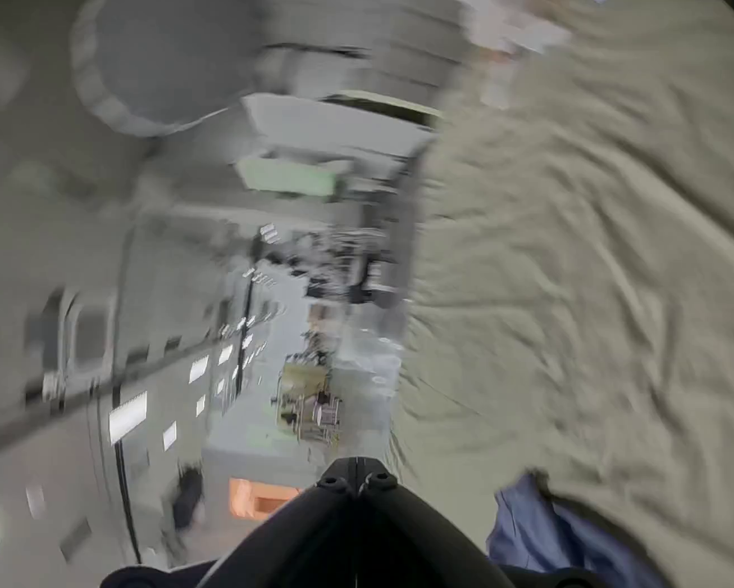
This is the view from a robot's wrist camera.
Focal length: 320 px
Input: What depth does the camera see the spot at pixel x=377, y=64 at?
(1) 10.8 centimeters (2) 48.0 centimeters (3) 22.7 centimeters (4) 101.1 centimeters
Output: 4
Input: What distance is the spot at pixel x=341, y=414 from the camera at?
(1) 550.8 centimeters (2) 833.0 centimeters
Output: 1
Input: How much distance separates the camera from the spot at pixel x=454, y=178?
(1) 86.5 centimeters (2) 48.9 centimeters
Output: 1
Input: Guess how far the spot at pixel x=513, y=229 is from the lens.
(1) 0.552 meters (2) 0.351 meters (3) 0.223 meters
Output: 1
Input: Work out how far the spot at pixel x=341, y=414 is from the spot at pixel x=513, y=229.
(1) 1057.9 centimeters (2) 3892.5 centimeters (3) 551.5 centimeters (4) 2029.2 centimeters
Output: 3
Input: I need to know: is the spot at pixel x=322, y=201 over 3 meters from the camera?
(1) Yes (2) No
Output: 1
